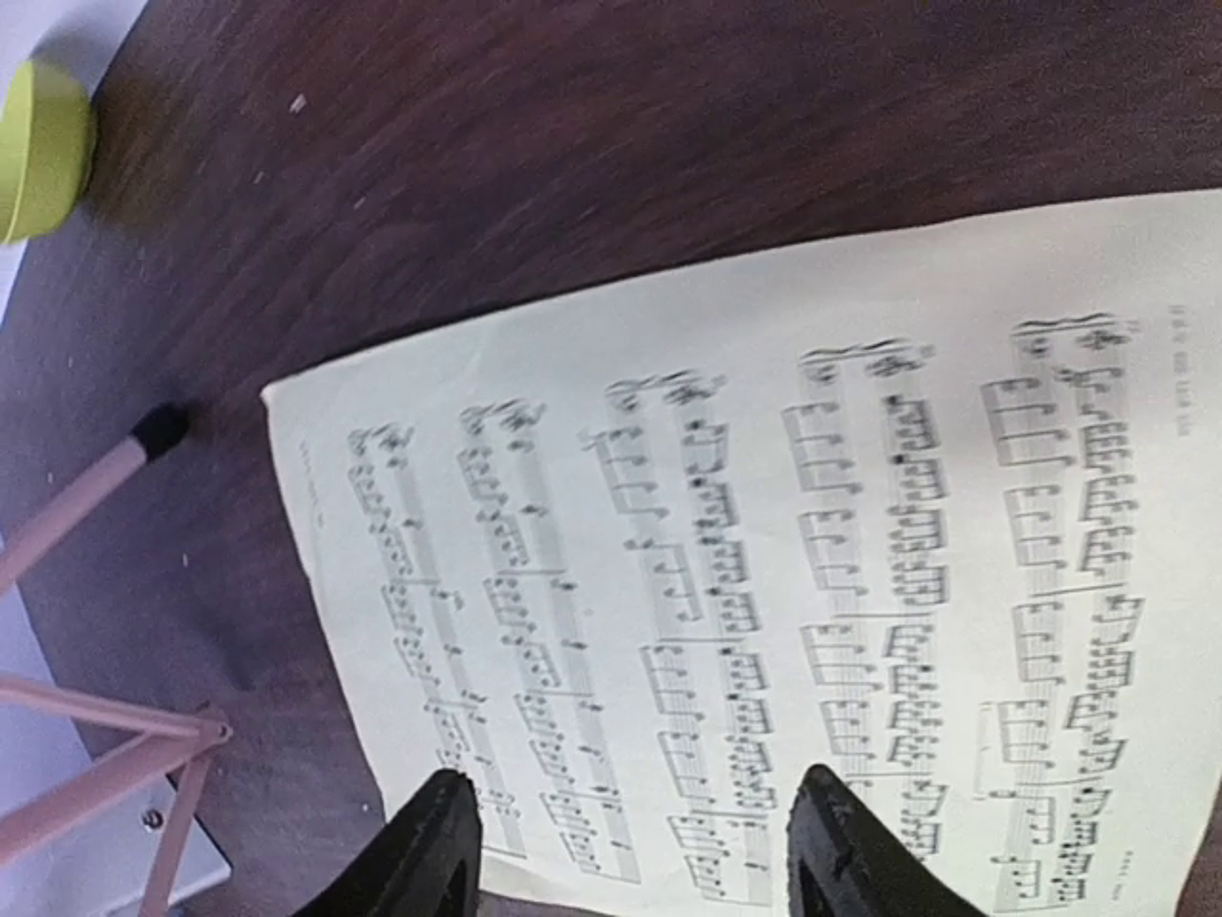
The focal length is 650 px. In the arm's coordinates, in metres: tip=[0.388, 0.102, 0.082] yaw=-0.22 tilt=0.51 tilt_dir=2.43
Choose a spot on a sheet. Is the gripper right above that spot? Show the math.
Sheet: at (764, 533)
Going straight down, the gripper lands at: (754, 627)
Gap right in the image ≈ 0.003 m
Gap up in the image ≈ 0.025 m
Image right, in the arm's axes = (cos(yaw), sin(yaw)) = (cos(-0.22), sin(-0.22)) = (0.976, -0.218)
Image up, in the arm's axes = (-sin(yaw), cos(yaw)) = (0.218, 0.976)
Move = gap right * image right + gap up * image up = 0.003 * (0.976, -0.218) + 0.025 * (0.218, 0.976) = (0.008, 0.024) m
New position = tip + move = (0.388, 0.102) + (0.008, 0.024) = (0.396, 0.126) m
Length of the move = sqrt(0.008^2 + 0.024^2) = 0.025 m
Lined up (within 0.02 m)? 0.025 >= 0.02, so no
